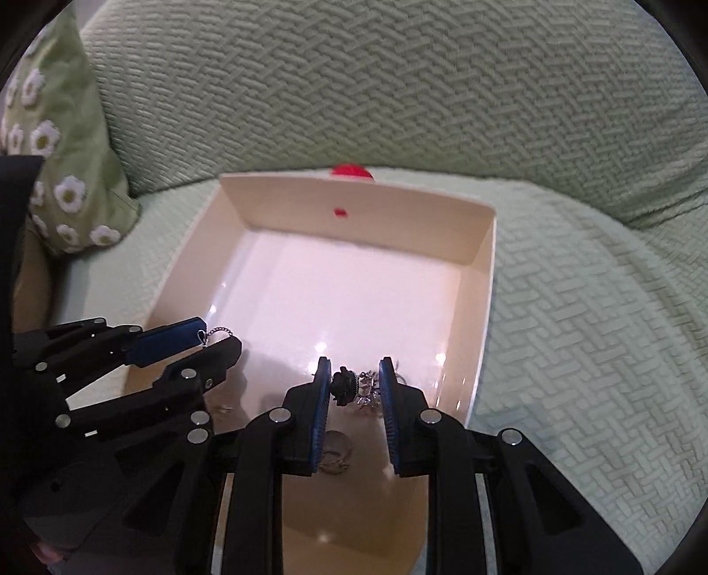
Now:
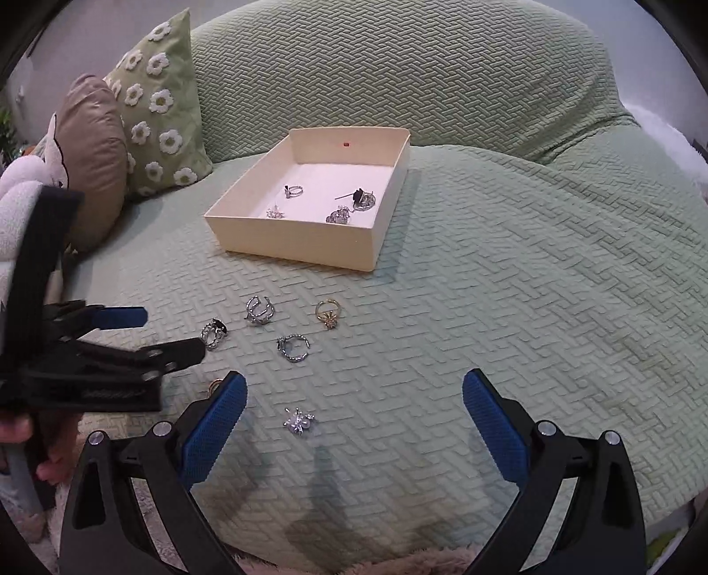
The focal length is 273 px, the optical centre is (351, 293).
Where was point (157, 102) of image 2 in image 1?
[38, 145]
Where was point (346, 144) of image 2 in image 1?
[341, 212]
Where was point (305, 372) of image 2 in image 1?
out of view
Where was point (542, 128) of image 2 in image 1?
[662, 181]
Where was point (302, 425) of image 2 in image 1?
out of view
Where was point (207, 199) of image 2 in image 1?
[128, 298]
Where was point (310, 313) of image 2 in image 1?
out of view
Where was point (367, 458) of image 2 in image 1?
out of view
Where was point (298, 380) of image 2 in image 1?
out of view
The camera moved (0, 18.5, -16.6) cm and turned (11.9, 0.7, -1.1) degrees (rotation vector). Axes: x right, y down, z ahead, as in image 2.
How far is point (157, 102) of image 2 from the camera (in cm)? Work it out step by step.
In image 1: (38, 145)
Lens distortion: too large to triangulate
Estimated depth ≈ 28.6 cm
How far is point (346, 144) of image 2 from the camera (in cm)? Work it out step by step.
In image 1: (341, 212)
Lens distortion: too large to triangulate
Estimated depth ≈ 32.7 cm
